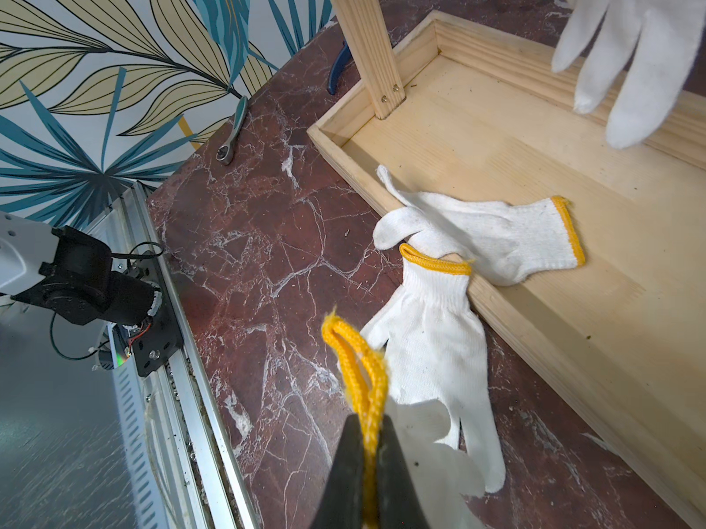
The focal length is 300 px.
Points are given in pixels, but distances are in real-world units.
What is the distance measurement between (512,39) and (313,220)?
0.310 m

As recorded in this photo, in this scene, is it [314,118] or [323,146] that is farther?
[314,118]

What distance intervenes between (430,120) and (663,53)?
0.260m

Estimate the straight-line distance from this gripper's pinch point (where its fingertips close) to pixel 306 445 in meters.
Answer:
0.250

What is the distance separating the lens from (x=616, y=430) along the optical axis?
0.182m

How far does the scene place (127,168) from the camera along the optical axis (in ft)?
2.065

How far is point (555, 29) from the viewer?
1.230 feet

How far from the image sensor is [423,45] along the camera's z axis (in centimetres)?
40.8

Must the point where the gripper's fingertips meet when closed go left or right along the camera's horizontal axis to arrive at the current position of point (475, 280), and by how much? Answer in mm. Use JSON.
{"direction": "right", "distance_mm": 99}

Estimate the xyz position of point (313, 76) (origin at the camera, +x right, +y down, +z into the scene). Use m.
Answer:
(-0.072, -0.324, 0.550)

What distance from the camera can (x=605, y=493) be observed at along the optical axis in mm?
209

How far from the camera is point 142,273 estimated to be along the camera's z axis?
0.500 metres

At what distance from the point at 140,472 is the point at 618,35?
1.925ft

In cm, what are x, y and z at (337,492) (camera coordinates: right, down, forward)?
(-0.3, 4.7, 6.6)

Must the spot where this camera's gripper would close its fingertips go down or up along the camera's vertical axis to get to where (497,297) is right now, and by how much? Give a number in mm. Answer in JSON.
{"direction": "up", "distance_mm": 24}

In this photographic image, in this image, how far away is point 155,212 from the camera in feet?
1.904

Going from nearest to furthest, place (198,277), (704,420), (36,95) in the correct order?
(704,420), (198,277), (36,95)

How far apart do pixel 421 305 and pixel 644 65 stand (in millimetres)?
220

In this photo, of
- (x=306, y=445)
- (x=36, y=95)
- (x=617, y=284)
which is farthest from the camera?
(x=36, y=95)

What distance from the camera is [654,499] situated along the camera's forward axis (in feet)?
0.651

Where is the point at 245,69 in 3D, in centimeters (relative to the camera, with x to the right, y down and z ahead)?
(-22.4, -38.4, 63.4)

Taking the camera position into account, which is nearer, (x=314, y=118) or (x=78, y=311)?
(x=78, y=311)

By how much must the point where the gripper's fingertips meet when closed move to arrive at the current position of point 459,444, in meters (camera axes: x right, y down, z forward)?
(0.087, 0.095, 0.159)

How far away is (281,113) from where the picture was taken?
543mm

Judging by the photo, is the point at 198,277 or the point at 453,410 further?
the point at 198,277

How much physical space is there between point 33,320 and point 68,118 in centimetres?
35.1

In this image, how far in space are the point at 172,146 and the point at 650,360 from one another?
805 mm
